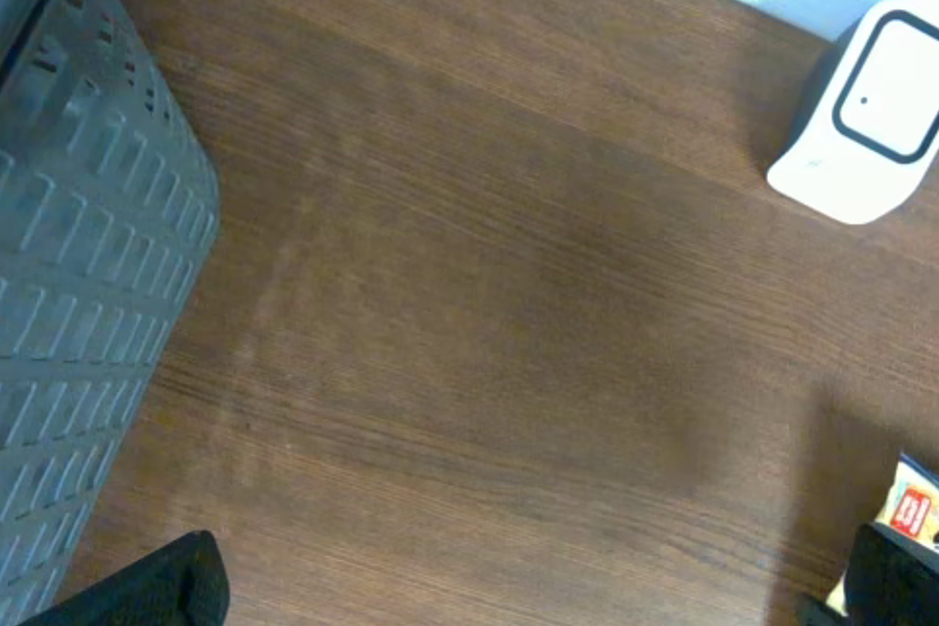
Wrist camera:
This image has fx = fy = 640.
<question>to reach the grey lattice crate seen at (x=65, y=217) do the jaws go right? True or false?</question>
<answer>False</answer>
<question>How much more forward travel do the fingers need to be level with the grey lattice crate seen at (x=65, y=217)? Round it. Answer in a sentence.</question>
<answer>Counting only the direction the gripper points, the grey lattice crate seen at (x=65, y=217) is ahead of the jaw tips by 6 in.</answer>
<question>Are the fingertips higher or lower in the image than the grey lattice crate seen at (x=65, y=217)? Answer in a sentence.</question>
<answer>The fingertips are lower in the image.</answer>
